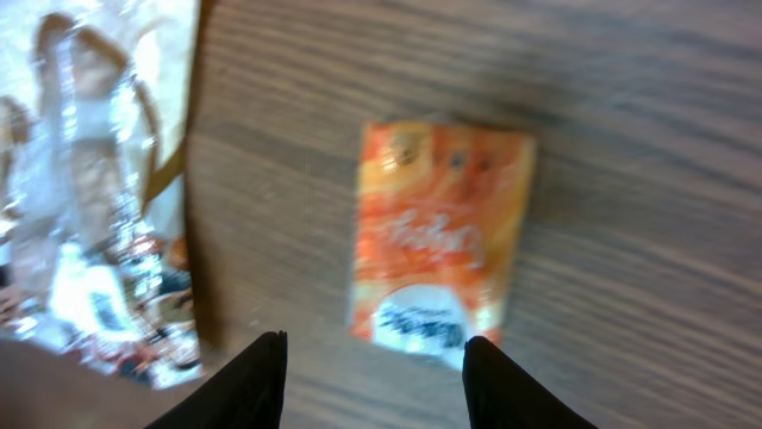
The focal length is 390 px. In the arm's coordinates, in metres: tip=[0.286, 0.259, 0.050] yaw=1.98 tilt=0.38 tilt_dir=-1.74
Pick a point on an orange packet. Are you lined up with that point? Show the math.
Orange packet: pixel (445, 173)
Where the gripper would land: (410, 298)
Error right in the picture ≈ 0.010 m
Error up in the picture ≈ 0.040 m
Picture right, in the arm's axes = (cos(yaw), sin(yaw)) = (cos(1.98), sin(1.98)) = (-0.398, 0.917)
Picture up, in the arm's axes = (-sin(yaw), cos(yaw)) = (-0.917, -0.398)
Move = error right × picture right + error up × picture up = 0.010 × (-0.398, 0.917) + 0.040 × (-0.917, -0.398) = (-0.041, -0.007) m
Goal = tip + move = (0.286, 0.259) + (-0.041, -0.007) = (0.245, 0.252) m
Distance to move = √((-0.041)² + (-0.007)²) = 0.042 m
Lined up (within 0.02 m)? 0.042 ≥ 0.02, so no
